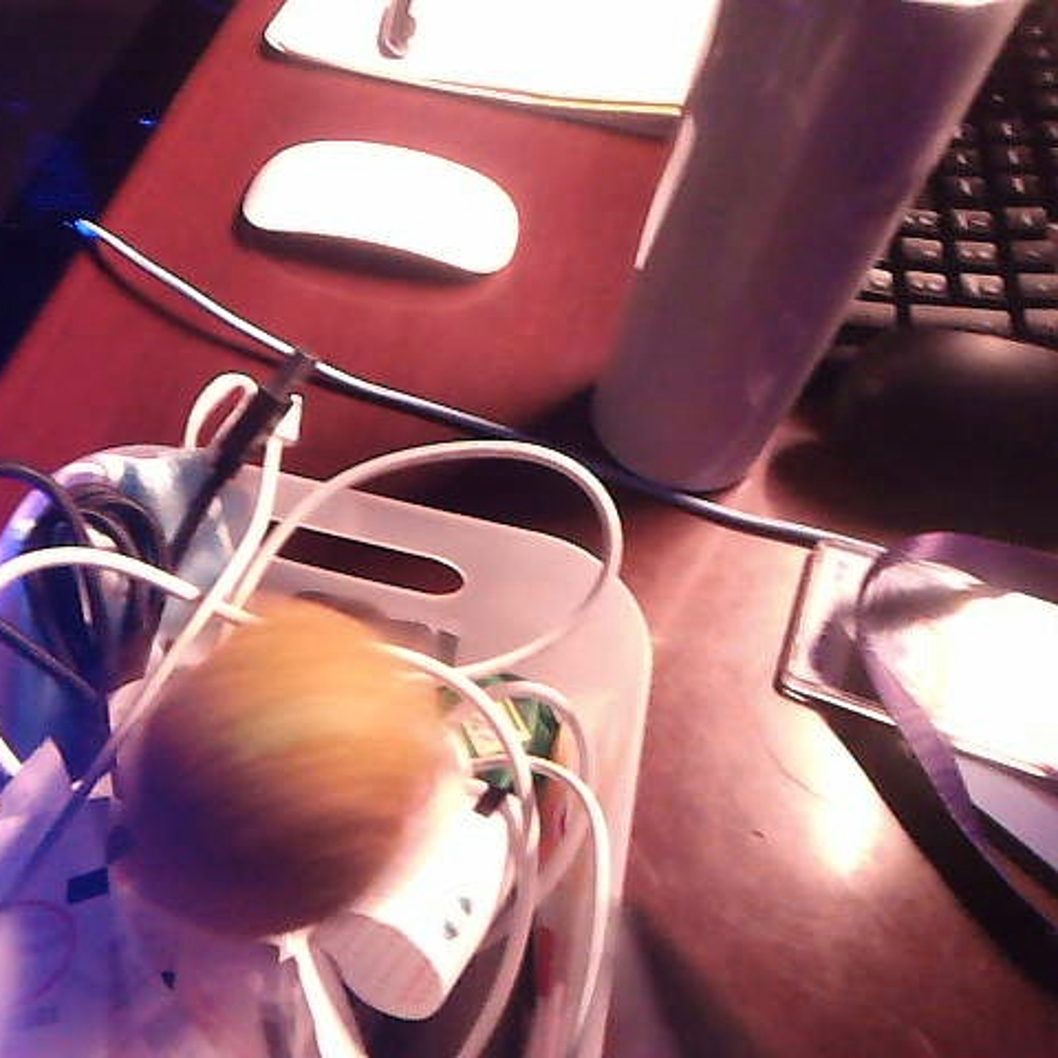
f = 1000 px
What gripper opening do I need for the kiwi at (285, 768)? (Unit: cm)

Roughly 5.5 cm.

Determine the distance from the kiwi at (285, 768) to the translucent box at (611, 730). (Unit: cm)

Roughly 7.9 cm.

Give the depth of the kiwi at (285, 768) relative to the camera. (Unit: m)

Roughly 0.180 m.

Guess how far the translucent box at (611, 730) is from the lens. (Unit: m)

Roughly 0.221 m.

